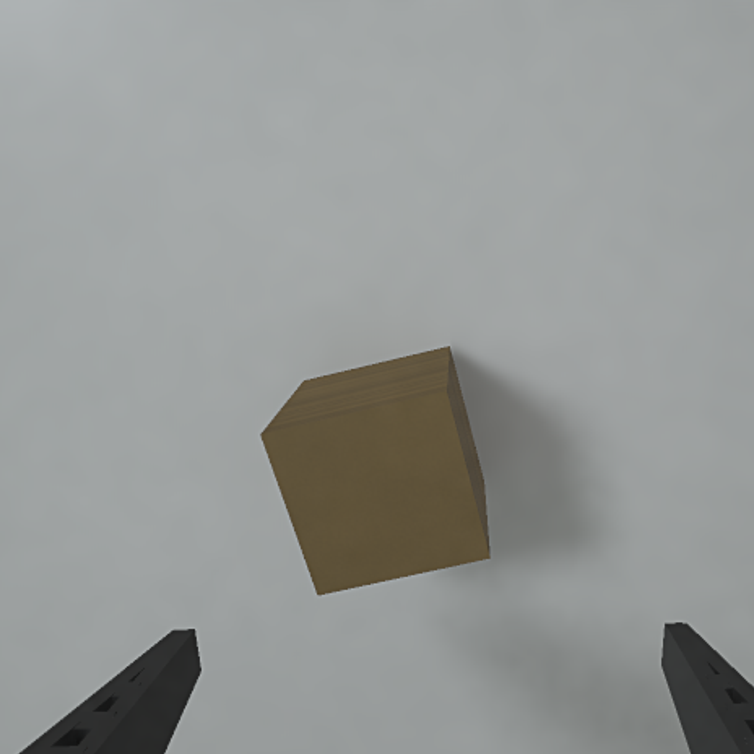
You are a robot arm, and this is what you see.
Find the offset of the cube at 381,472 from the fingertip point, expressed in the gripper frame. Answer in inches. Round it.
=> Left by 0 inches; up by 1 inch; forward by 1 inch
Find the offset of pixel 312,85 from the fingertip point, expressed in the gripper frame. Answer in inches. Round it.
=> Left by 1 inch; up by 4 inches; forward by 2 inches
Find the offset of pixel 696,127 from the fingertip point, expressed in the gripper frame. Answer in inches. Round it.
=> Right by 2 inches; up by 4 inches; forward by 2 inches
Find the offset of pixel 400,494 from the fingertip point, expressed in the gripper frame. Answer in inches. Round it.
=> Left by 0 inches; up by 1 inch; forward by 1 inch
